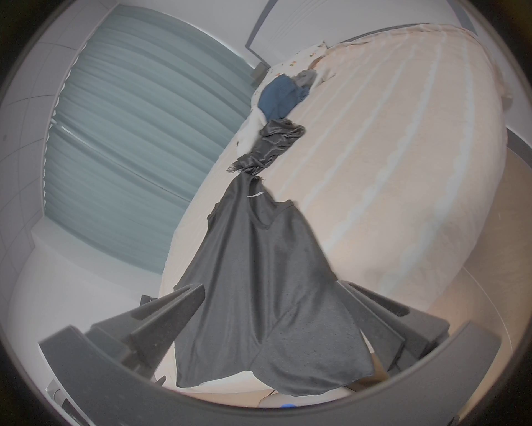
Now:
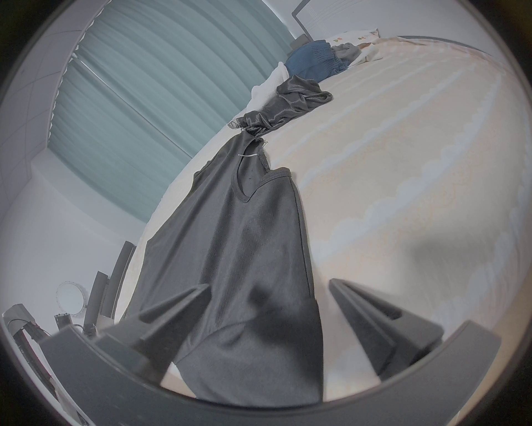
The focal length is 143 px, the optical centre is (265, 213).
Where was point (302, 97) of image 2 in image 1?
[283, 137]
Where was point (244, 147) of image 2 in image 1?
[247, 186]
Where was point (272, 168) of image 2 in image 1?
[277, 201]
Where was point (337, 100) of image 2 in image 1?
[309, 132]
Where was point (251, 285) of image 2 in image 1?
[292, 280]
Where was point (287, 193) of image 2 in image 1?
[296, 216]
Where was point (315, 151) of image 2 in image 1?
[305, 181]
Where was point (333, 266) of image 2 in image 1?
[337, 250]
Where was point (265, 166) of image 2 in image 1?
[271, 200]
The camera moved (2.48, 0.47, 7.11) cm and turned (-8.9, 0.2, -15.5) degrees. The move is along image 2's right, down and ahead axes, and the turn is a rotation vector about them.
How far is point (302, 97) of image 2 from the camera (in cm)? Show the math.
Match in image 1: (283, 137)
Lens distortion: too large to triangulate
Estimated depth ≈ 22.3 cm
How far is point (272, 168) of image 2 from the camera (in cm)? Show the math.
Match in image 1: (277, 201)
Lens distortion: small
Without the rotation = (277, 201) rotated by (8.9, -0.2, 15.5) degrees = (283, 182)
Disparity in y = 182 - 168 = 14 px
Pixels from centre = 182 - 213 = -31 px
Depth = (focal length · move down - pixels from centre · move ahead) / disparity = (143 · 0.47 - (-31) · 7.11) / 14 = (67.21 - (-220.41)) / 14 = 287.62 / 14 = 20.5 cm
